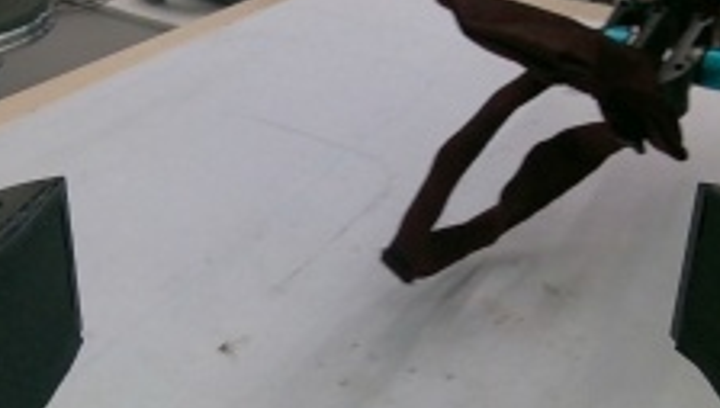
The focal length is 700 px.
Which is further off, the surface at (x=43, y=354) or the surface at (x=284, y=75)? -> surface at (x=284, y=75)
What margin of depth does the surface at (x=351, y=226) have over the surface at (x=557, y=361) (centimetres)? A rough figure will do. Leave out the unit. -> 7
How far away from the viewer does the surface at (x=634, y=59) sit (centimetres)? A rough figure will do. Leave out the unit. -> 24
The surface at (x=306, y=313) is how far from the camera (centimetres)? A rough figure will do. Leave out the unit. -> 30
